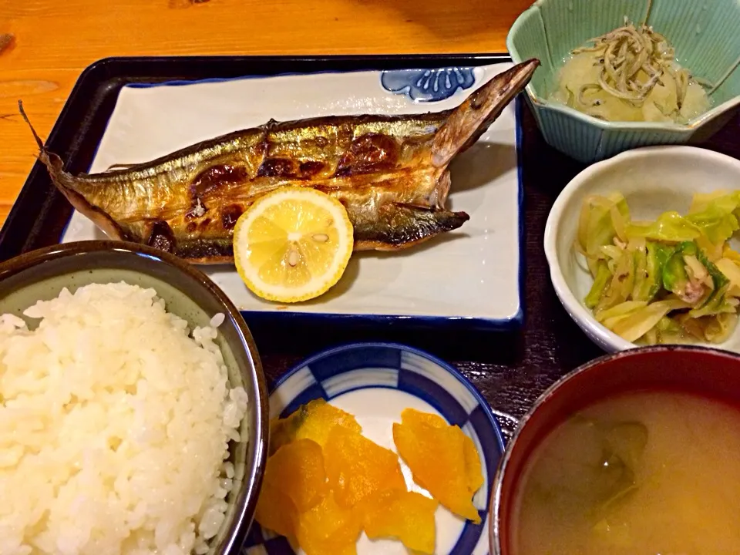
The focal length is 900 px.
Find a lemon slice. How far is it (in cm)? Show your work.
Location: (292, 243)
Endpoints: (240, 274), (346, 213)
Size in pixels = √((346 - 240)² + (274 - 213)²) = 122 px
True size ≈ 5.7 cm
Distance = focal length · true size / size in pixels = 900 · 5.7 / 122 = 42.0 cm
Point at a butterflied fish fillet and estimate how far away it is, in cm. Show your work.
Location: (296, 156)
Endpoints: (80, 210), (523, 86)
Size in pixels = √((523 - 80)² + (210 - 86)²) = 460 px
True size ≈ 22.0 cm
Distance = focal length · true size / size in pixels = 900 · 22.0 / 460 = 43.0 cm
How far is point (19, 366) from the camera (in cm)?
31.7
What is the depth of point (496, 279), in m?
0.397
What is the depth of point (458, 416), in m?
0.363
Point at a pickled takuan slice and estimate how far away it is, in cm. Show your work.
Location: (436, 462)
Endpoints: (404, 412), (478, 523)
Size in pixels = √((478 - 404)² + (523 - 412)²) = 133 px
True size ≈ 5.2 cm
Distance = focal length · true size / size in pixels = 900 · 5.2 / 133 = 35.2 cm
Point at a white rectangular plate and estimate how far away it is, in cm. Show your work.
Location: (371, 276)
Endpoints: (118, 100), (519, 251)
Size in pixels = √((519 - 118)² + (251 - 100)²) = 428 px
True size ≈ 20.8 cm
Distance = focal length · true size / size in pixels = 900 · 20.8 / 428 = 43.7 cm
